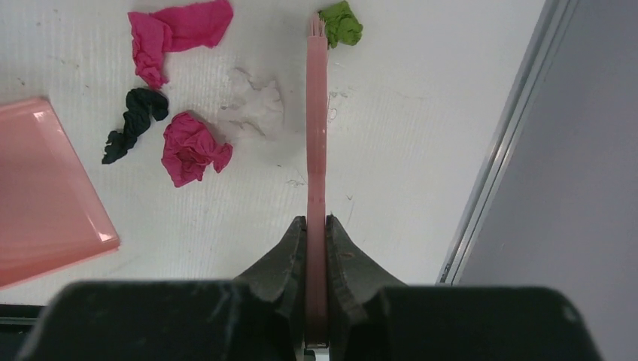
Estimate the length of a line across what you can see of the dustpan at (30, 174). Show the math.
True size ≈ 14.8 cm
Edge pixels: (7, 105), (61, 267)
Size in pixels = √((61 - 7)² + (267 - 105)²) = 171 px
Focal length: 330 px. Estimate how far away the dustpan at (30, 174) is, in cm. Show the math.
Distance from the camera = focal length · true size / size in pixels = 330 · 14.8 / 171 = 28.6 cm
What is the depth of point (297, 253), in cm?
9.4
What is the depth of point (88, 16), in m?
0.246
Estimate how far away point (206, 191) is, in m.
0.310
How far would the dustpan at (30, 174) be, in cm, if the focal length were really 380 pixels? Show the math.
Distance from the camera = focal length · true size / size in pixels = 380 · 14.8 / 171 = 32.9 cm
